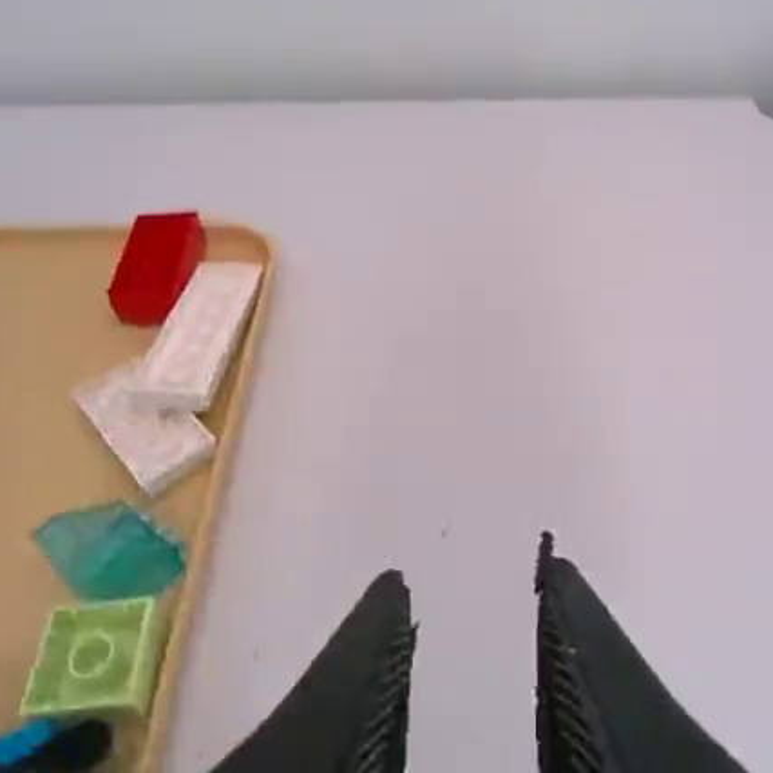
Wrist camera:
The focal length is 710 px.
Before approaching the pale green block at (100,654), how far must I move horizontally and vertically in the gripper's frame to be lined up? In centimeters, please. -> Left 11.6 centimeters, then down 10.9 centimeters.
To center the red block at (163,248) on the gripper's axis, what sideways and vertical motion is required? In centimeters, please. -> Left 15.5 centimeters, then down 3.9 centimeters.
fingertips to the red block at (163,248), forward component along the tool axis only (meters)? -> Approx. 0.269 meters.
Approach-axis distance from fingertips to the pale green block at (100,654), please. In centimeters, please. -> Approx. 8.3 centimeters.
